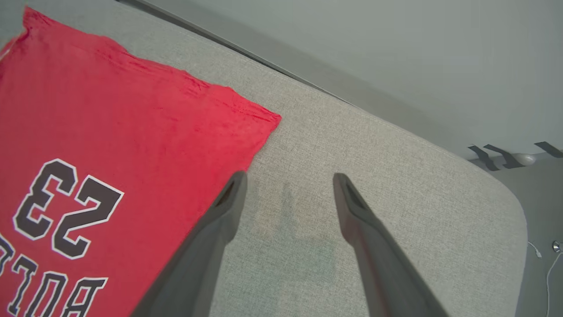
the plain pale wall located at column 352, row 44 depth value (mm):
393
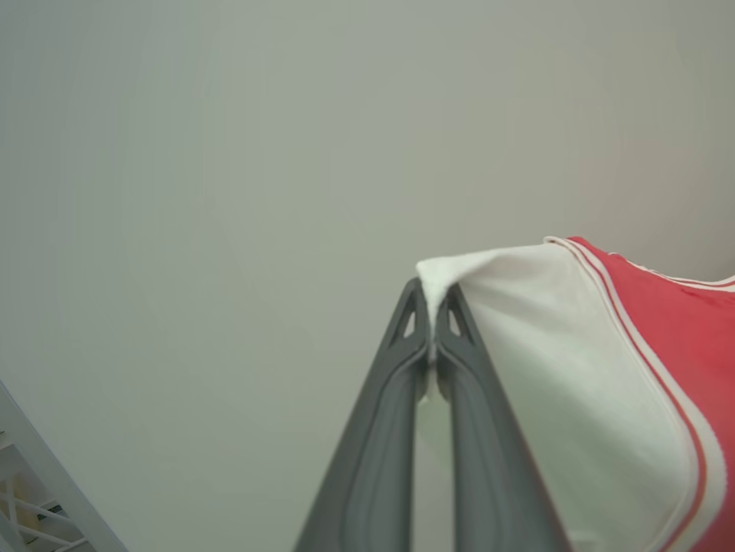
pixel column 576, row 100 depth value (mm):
300
